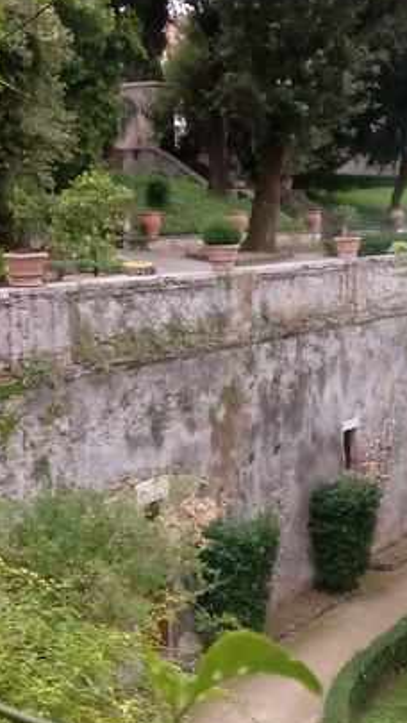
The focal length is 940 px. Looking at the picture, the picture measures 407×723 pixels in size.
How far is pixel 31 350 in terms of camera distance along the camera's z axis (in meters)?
8.12

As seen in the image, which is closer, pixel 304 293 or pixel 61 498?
pixel 61 498

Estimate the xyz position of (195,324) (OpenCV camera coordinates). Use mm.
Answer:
(-80, -391, 9819)

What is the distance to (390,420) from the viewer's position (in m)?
13.0

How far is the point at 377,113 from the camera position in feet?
86.3

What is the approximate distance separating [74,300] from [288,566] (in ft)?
15.5

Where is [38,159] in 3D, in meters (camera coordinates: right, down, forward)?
(-2.29, -2.81, 13.21)

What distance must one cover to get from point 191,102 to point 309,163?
4167 mm

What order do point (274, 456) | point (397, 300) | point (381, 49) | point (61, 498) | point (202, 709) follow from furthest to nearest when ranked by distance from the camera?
1. point (381, 49)
2. point (397, 300)
3. point (274, 456)
4. point (202, 709)
5. point (61, 498)

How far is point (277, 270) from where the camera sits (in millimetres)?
10896

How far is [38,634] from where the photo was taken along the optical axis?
3040 millimetres

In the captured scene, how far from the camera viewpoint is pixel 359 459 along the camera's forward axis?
40.8 feet

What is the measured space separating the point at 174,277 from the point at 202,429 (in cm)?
169

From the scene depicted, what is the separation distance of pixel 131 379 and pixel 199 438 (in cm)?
124

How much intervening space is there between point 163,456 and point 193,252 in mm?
12403

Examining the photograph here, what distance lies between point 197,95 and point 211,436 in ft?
60.9

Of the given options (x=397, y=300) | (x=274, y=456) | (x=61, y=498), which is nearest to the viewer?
(x=61, y=498)

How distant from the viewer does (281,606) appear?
11.2 m

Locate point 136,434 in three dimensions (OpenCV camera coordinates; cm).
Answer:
(-65, 72, 927)

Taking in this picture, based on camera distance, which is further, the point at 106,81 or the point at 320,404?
the point at 106,81

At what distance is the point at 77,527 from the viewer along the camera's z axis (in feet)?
22.1

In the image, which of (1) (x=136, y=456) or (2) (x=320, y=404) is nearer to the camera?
(1) (x=136, y=456)

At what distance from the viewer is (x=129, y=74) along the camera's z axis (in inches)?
984
